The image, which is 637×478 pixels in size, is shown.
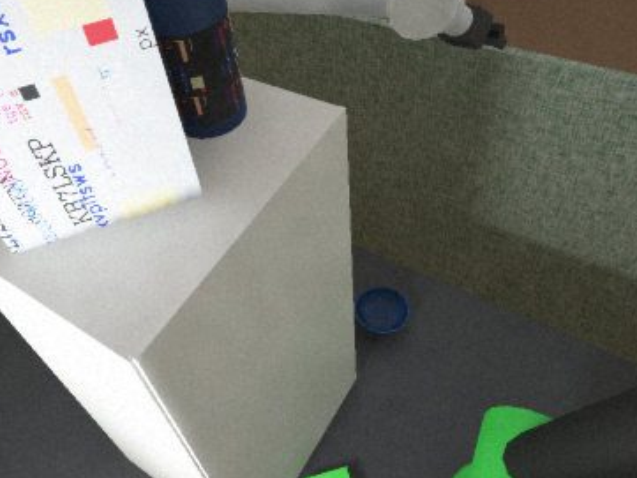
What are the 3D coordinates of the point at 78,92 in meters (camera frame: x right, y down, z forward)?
(-0.154, -0.094, 0.365)

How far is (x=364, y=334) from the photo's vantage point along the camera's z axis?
3.286 feet

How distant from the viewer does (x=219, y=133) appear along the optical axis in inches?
20.26

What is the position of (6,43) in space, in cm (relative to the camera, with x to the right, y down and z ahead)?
(-18.2, -11.4, 32.5)

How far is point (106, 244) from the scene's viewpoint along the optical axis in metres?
0.45

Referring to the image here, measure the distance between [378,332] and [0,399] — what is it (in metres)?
0.63

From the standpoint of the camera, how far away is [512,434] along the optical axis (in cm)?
67.6

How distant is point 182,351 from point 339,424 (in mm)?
527

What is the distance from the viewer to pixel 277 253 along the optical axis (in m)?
0.52

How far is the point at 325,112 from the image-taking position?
0.53 metres

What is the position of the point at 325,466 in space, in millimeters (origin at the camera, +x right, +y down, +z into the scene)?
(6, 321, 876)

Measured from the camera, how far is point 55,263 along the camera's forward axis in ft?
1.44

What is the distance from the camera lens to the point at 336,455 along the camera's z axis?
0.89 meters

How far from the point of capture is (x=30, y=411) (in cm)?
94.3
